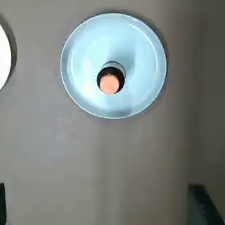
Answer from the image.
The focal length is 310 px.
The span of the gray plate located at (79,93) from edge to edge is 187 mm.
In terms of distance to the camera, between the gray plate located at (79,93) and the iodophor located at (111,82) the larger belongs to the gray plate.
